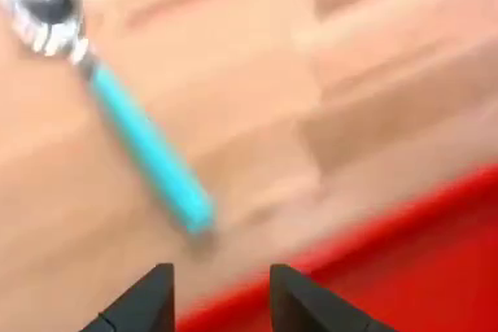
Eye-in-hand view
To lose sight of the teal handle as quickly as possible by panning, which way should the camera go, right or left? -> right
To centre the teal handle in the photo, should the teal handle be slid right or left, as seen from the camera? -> right
